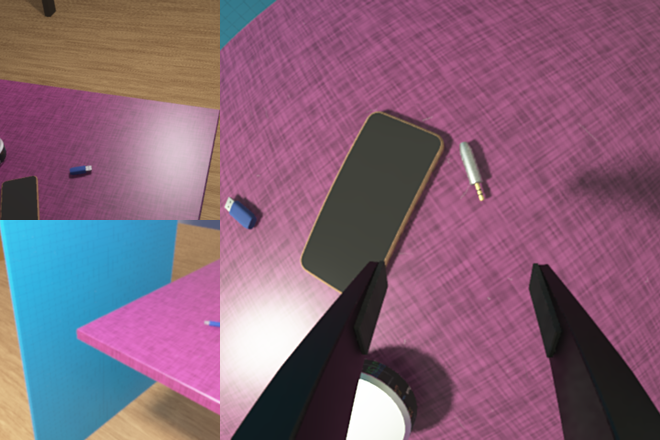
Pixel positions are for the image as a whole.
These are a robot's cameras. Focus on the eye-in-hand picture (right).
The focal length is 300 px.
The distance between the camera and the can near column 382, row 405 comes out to 19.2cm.
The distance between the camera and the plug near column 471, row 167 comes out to 22.2cm.
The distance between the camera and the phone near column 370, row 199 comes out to 23.2cm.
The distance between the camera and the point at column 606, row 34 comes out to 22.6cm.
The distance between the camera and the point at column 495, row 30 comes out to 23.9cm.
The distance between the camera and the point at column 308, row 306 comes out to 24.1cm.
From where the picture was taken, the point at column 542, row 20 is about 23.5cm away.
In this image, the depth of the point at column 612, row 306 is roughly 20.9cm.
